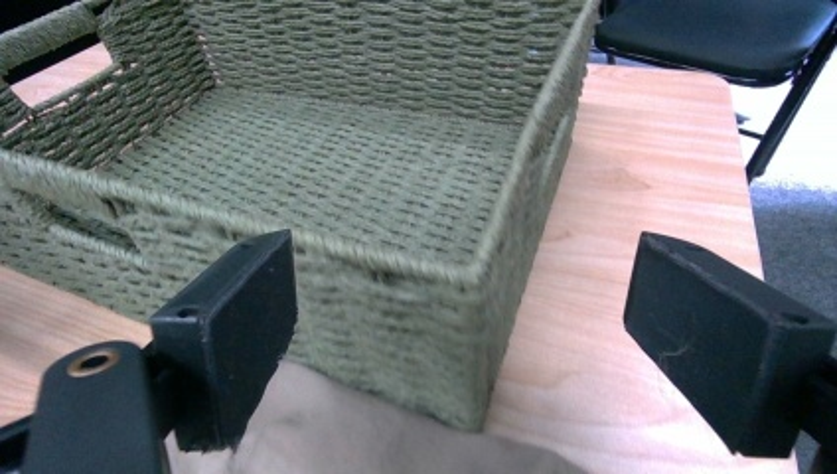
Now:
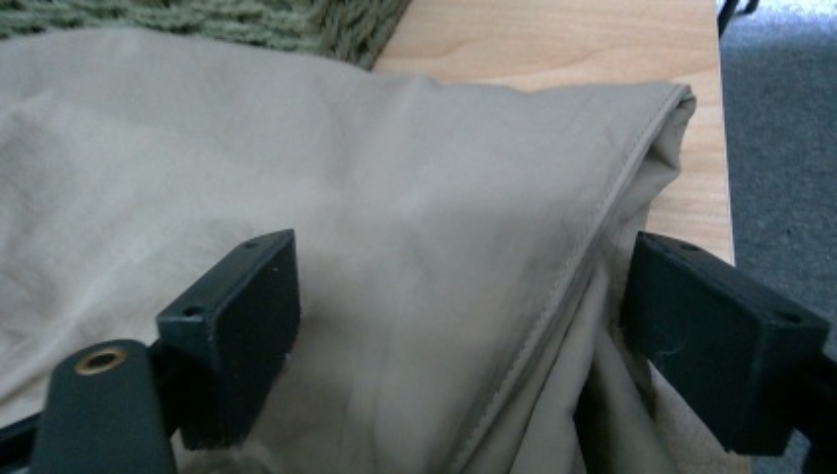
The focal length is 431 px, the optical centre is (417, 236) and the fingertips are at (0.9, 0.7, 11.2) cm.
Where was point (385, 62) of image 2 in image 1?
[502, 383]
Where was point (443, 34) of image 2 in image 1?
[549, 358]
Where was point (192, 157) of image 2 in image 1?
out of view
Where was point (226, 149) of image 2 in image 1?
out of view
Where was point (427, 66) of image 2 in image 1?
[539, 398]
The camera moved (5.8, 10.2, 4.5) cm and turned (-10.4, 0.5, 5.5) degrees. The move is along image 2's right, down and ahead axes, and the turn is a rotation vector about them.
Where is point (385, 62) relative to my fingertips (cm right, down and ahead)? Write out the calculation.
In image 1: (502, 383)
Lens distortion: small
Without the rotation = (502, 383) rotated by (10.4, -0.5, -5.5) degrees = (504, 292)
Disparity in y = 292 − 62 = 230 px
Pixels from centre = 292 − 236 = 56 px
Depth = (focal length × move down − pixels from centre × move ahead) ÷ disparity = (431 × 10.2 − 56 × 4.5) ÷ 230 = (4396.2 − 252) ÷ 230 = 4144.2 ÷ 230 = 18.0 cm
Right of the camera = (x − centre x) × depth ÷ focal length = (385 − 417) × 18.0 ÷ 431 = -1.3 cm
Down from the camera = (y − centre y) × depth ÷ focal length = (62 − 236) × 18.0 ÷ 431 = -7.3 cm
Offset = (right, down, depth) − fingertips = (-1.3, -7.3, 18.0) − (0.9, 0.7, 11.2) = (-2.2, -8.0, 6.8) cm
Would closing now pinch that exact spot? no
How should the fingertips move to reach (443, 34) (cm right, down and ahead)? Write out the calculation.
In image 1: (549, 358)
Lens distortion: small
Without the rotation = (549, 358) rotated by (10.4, -0.5, -5.5) degrees = (548, 264)
Disparity in y = 264 − 34 = 230 px
Pixels from centre = 264 − 236 = 28 px
Depth = (focal length × move down − pixels from centre × move ahead) ÷ disparity = (431 × 10.2 − 28 × 4.5) ÷ 230 = (4396.2 − 126) ÷ 230 = 4270.2 ÷ 230 = 18.6 cm
Right of the camera = (x − centre x) × depth ÷ focal length = (443 − 417) × 18.6 ÷ 431 = 1.1 cm
Down from the camera = (y − centre y) × depth ÷ focal length = (34 − 236) × 18.6 ÷ 431 = -8.7 cm
Offset = (right, down, depth) − fingertips = (1.1, -8.7, 18.6) − (0.9, 0.7, 11.2) = (0.2, -9.4, 7.4) cm
Would closing now pinch that exact spot? no
